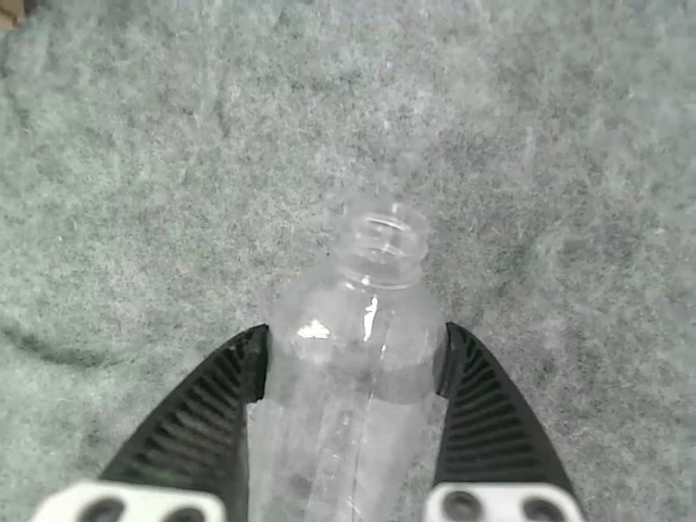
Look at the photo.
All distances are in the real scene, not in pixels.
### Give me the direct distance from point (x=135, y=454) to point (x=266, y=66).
~11.6 cm

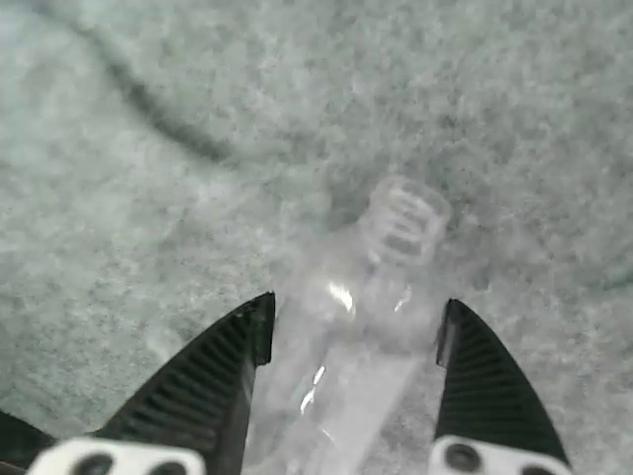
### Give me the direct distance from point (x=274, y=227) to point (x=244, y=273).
~2.1 cm

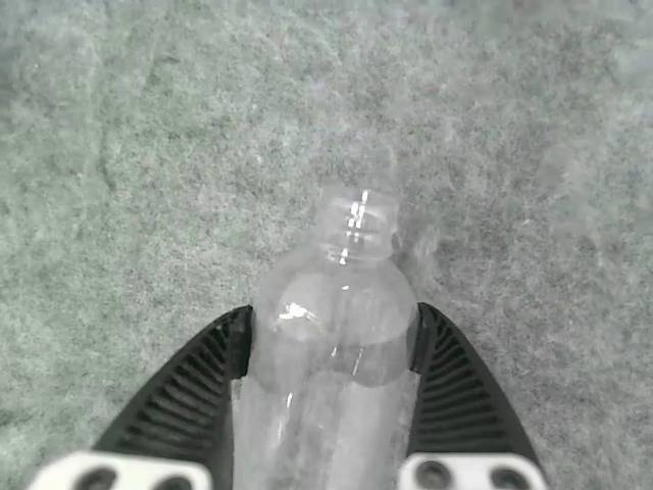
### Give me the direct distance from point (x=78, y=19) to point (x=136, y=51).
~2.2 cm

